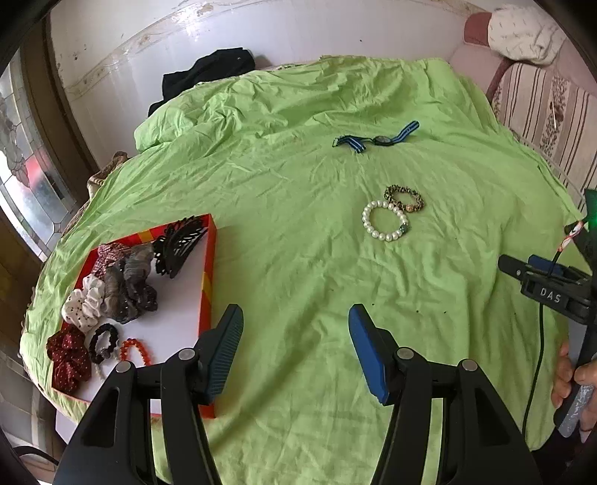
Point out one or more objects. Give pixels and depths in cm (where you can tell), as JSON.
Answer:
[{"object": "watch", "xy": [377, 140], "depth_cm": 45.2}, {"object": "leopard band", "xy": [405, 198]}, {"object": "green sheet", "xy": [298, 261], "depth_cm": 26.5}, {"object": "red box", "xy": [206, 268], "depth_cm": 24.5}, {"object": "pearl bracelet", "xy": [384, 220]}]

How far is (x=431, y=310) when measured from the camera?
0.644 ft

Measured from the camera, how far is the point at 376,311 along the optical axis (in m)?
0.208

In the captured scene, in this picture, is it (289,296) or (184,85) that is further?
(184,85)

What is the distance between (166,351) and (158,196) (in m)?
0.347

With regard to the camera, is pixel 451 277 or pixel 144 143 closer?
pixel 451 277

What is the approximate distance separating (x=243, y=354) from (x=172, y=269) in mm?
136

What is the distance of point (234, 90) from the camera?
1.676ft

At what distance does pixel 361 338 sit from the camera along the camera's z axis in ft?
0.296

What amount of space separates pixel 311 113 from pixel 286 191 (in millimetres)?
297

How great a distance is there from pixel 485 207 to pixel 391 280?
233 mm

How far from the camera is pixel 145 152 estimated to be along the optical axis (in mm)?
553

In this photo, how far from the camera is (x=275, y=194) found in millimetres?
360

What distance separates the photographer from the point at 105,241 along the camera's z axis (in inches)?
13.21

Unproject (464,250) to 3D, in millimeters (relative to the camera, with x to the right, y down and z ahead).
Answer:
(215, 1, 237)

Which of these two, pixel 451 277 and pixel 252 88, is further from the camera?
pixel 252 88

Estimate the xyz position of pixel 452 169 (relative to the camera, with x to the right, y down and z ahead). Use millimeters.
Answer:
(302, -155, 349)

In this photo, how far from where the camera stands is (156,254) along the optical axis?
248 mm
